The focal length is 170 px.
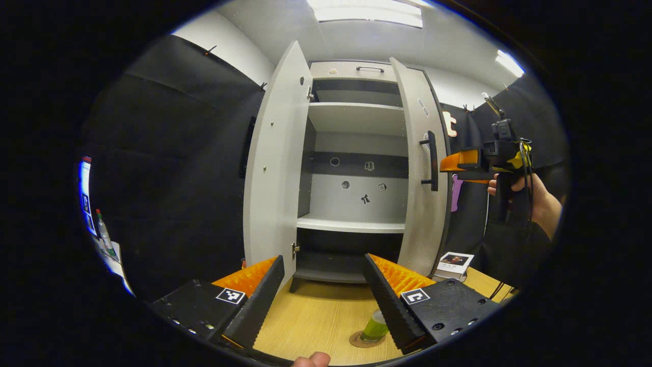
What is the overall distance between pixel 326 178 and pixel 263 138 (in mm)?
505

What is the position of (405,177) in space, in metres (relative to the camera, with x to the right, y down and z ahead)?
(0.347, -0.050, 0.697)

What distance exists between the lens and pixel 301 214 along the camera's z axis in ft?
1.901

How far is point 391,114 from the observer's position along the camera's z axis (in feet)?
1.638

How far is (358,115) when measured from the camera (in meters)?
0.535

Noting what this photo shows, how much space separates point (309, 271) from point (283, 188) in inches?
14.29

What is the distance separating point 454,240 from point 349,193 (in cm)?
100.7

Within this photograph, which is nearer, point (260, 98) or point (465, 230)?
point (465, 230)

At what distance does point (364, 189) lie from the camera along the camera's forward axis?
2.328 ft

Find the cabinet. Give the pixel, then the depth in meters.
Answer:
(356, 167), 0.710 meters

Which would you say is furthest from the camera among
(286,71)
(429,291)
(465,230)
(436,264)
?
(465,230)

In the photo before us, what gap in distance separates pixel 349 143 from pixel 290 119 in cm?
42.4

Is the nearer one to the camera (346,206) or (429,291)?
(429,291)

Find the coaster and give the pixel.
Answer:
(356, 340)

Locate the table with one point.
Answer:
(316, 315)

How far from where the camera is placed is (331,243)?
0.707m

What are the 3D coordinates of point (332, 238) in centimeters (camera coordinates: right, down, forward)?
(1.4, 26.1, 70.5)

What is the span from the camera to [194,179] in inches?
24.76

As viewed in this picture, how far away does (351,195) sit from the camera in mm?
714

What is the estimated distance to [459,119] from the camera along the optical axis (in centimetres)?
91.4
